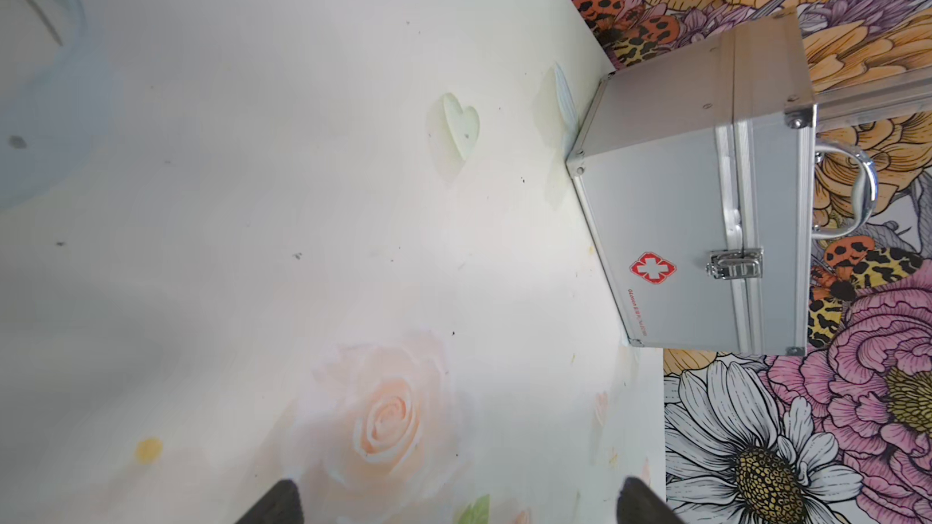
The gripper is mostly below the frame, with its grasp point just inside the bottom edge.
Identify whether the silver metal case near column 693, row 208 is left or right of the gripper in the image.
right

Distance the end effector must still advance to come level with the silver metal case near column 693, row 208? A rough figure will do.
25cm

